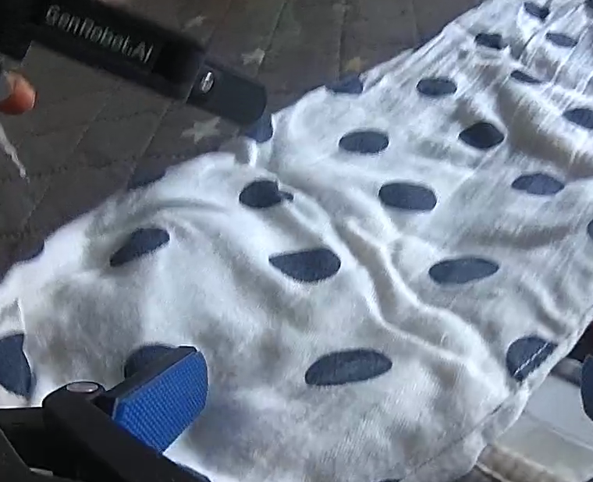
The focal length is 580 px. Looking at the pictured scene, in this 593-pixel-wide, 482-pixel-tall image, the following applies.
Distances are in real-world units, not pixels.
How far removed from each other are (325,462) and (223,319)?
0.057 m

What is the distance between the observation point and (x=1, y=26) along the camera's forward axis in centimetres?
15.0

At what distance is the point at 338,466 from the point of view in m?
0.134

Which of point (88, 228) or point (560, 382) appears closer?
point (560, 382)

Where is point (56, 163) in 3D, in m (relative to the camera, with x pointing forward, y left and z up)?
(0.323, 0.143, 0.044)

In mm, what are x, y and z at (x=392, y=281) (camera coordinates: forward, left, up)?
(188, -31, -13)

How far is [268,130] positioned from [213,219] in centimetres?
7.7

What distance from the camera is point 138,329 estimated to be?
0.554ft

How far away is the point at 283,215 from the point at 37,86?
320 mm

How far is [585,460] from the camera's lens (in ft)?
0.463

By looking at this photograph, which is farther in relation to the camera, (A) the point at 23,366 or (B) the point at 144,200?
(B) the point at 144,200

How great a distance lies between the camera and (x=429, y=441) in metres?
0.139

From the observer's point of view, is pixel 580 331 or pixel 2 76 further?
pixel 2 76

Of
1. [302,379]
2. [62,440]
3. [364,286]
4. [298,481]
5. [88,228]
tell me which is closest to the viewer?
[62,440]

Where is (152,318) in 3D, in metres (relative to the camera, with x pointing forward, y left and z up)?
(0.171, 0.044, -0.023)

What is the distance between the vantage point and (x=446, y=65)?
0.309m

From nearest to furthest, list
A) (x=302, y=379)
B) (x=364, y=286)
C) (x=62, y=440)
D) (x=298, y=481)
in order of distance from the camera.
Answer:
(x=62, y=440), (x=298, y=481), (x=302, y=379), (x=364, y=286)

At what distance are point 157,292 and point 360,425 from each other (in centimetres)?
7.6

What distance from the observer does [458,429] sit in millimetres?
141

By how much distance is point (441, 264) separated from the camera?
198mm

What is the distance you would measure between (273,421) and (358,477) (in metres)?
0.026

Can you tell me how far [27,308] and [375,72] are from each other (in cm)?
22.0

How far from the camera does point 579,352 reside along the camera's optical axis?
0.170 meters
